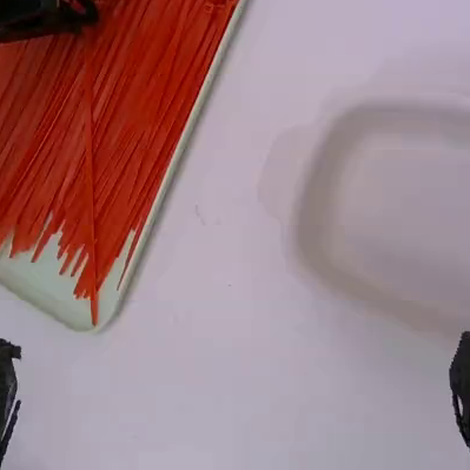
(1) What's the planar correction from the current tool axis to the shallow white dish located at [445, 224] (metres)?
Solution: right 0.138 meters, down 0.078 meters
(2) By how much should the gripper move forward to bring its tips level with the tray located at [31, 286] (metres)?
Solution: 0.259 meters
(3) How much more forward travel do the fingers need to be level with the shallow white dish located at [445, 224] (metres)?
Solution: 0.194 meters
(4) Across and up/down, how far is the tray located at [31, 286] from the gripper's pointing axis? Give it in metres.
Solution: left 0.181 meters, down 0.180 meters
